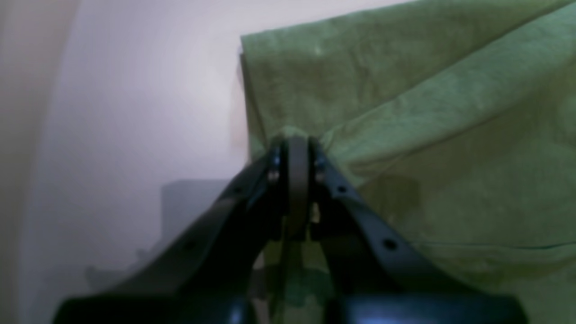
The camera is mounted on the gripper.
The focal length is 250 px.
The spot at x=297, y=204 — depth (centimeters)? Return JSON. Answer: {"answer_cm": 9.8}
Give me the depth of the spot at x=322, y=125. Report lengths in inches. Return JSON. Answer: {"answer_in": 5.2}
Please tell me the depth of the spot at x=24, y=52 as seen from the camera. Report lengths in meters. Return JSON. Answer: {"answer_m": 0.145}
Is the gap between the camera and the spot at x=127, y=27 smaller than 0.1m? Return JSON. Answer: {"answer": false}
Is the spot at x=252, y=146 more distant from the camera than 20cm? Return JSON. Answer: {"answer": false}
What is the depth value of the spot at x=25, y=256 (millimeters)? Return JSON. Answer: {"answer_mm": 154}
